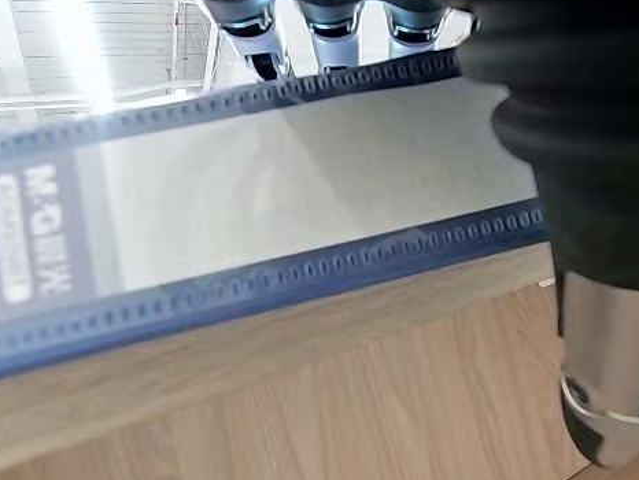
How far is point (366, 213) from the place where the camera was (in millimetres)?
108

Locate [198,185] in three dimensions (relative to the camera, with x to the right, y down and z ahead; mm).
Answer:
(-27, -12, 102)

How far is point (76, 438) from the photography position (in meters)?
0.114

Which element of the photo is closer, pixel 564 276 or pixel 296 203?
pixel 564 276

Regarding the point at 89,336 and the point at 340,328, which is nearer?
the point at 89,336

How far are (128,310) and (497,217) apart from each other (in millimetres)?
88

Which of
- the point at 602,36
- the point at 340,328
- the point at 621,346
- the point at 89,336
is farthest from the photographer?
the point at 340,328

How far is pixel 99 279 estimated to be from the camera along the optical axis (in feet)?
0.315

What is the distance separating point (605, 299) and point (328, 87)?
0.081 m

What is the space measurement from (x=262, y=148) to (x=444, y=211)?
48mm

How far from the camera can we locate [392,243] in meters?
0.108

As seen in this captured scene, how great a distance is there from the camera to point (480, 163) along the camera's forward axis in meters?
0.108

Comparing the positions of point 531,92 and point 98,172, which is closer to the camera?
point 531,92

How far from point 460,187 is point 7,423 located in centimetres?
11.7

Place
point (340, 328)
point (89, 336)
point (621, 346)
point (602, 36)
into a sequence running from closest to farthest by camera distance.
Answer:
1. point (602, 36)
2. point (621, 346)
3. point (89, 336)
4. point (340, 328)

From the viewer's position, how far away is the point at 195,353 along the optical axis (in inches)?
4.26

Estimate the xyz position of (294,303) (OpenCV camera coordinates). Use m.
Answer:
(-0.006, 0.016, 0.109)

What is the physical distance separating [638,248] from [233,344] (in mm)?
90

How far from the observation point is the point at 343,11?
114 millimetres

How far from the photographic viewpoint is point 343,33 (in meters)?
0.127

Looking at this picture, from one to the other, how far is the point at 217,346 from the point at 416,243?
56 millimetres

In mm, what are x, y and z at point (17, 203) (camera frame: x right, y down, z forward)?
(-57, -7, 90)

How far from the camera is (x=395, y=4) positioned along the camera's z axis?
0.365 ft
